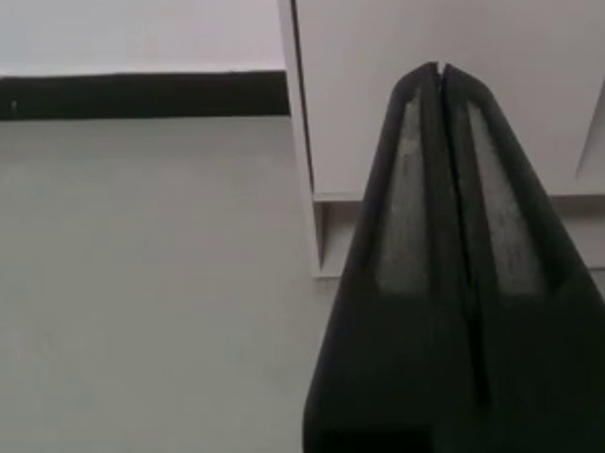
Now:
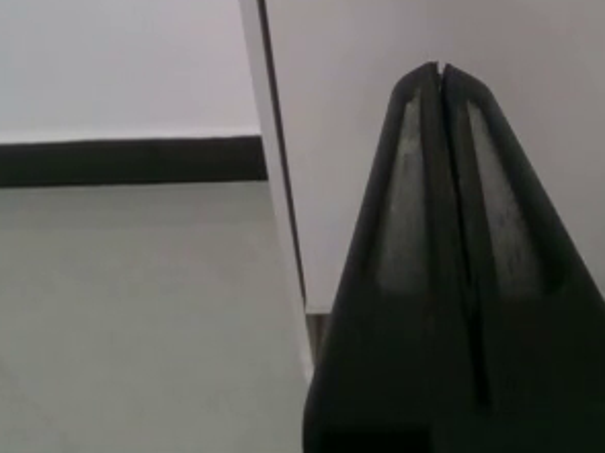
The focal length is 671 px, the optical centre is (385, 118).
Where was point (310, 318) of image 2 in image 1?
[319, 206]
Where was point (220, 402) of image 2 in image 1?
[238, 293]
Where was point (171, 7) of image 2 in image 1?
out of view
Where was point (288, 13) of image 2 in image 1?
out of view
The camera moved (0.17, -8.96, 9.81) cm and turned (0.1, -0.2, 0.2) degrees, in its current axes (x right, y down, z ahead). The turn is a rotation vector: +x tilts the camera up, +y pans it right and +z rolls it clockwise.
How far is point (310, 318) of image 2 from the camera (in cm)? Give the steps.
In image 1: (319, 206)
Lens distortion: small
Corrected for the turn = (319, 206) rotated by (-0.1, 0.2, -0.2) degrees = (322, 207)
Disparity in y = 207 - 318 = -111 px
Pixels from centre = 207 - 118 = 89 px
Depth = (focal length * move down - pixels from centre * move ahead) / disparity = (671 * (-8.96) - 89 * 9.81) / (-111) = (-6012.16 - 873.09) / (-111) = -6885.25 / (-111) = 62.0 cm
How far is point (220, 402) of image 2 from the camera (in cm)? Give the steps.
In image 1: (238, 293)
Lens distortion: small
Corrected for the turn = (238, 293) rotated by (-0.1, 0.2, -0.2) degrees = (241, 295)
Disparity in y = 295 - 402 = -107 px
Pixels from centre = 295 - 118 = 177 px
Depth = (focal length * move down - pixels from centre * move ahead) / disparity = (671 * (-8.96) - 177 * 9.81) / (-107) = (-6012.16 - 1736.37) / (-107) = -7748.53 / (-107) = 72.4 cm
